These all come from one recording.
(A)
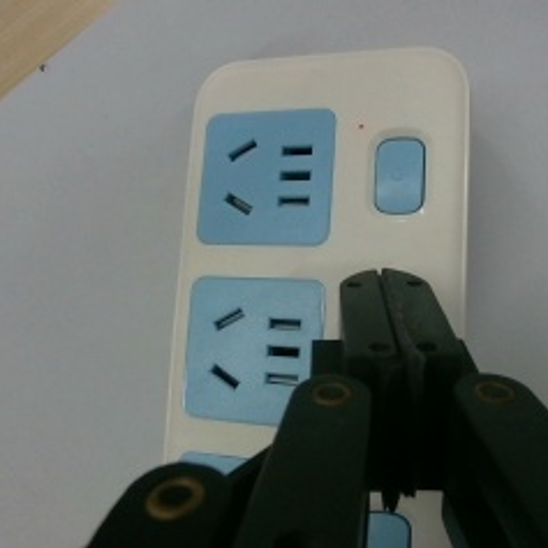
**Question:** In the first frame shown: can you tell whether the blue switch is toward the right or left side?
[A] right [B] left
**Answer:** A

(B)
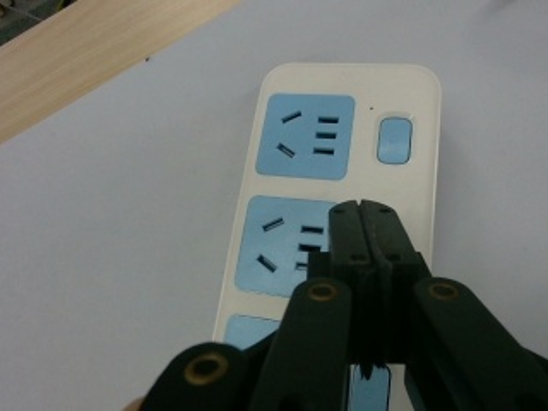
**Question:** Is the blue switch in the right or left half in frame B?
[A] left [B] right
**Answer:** B

